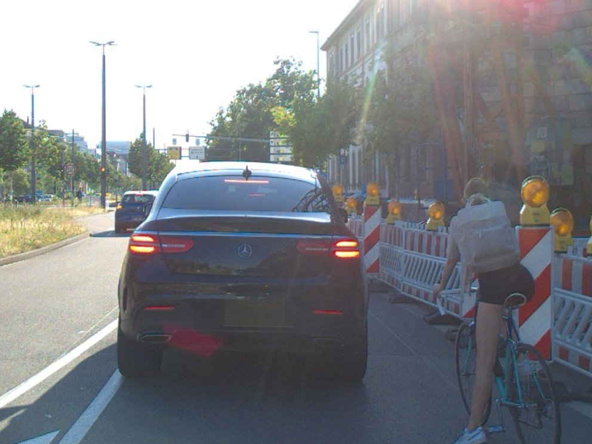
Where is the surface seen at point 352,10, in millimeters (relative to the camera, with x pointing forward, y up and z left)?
(58785, 12427, -3469)

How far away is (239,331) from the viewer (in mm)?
6938

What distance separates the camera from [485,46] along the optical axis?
1608 cm

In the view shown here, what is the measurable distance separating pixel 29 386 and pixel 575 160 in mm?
12013

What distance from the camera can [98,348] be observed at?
9140 mm

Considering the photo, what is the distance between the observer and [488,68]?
1777 centimetres

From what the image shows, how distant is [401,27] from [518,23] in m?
32.7

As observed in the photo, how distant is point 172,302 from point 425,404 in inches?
79.1

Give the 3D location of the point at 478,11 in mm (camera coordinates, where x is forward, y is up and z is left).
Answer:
(15334, 3211, -2922)

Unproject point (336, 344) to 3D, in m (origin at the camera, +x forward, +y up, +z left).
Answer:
(7.17, -0.86, -0.30)

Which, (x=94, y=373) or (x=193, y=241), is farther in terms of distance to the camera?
(x=94, y=373)

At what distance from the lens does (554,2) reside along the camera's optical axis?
17.0 meters

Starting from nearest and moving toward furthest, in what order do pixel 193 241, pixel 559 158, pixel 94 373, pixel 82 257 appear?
pixel 193 241
pixel 94 373
pixel 559 158
pixel 82 257

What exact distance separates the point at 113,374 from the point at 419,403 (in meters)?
2.54

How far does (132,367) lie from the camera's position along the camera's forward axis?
735 cm

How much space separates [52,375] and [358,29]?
179ft

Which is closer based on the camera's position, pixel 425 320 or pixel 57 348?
pixel 57 348

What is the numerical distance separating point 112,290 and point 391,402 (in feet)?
26.2

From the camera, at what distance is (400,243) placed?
15190mm

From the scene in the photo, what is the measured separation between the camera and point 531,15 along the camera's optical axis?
675 inches

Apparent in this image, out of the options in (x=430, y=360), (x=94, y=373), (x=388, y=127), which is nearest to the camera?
(x=94, y=373)

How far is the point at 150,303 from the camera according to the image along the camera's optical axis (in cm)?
702

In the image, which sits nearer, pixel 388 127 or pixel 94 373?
pixel 94 373
